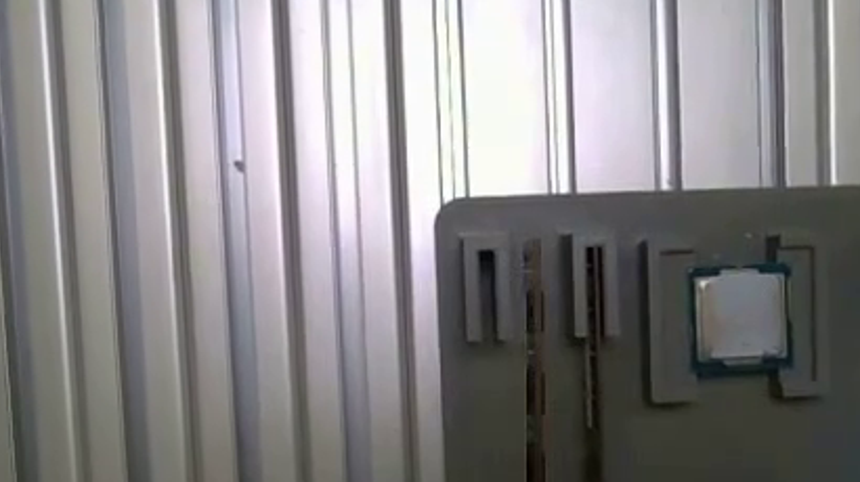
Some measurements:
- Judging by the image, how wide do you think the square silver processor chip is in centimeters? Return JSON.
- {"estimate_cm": 3.2}
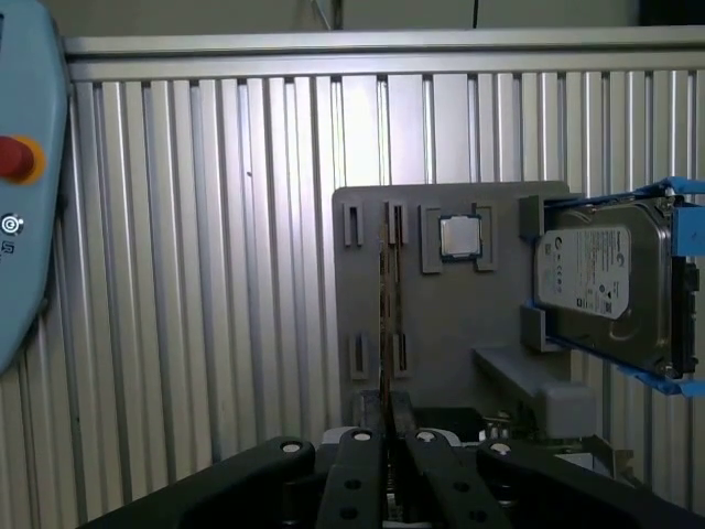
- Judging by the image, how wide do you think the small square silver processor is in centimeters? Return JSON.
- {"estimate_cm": 3.3}
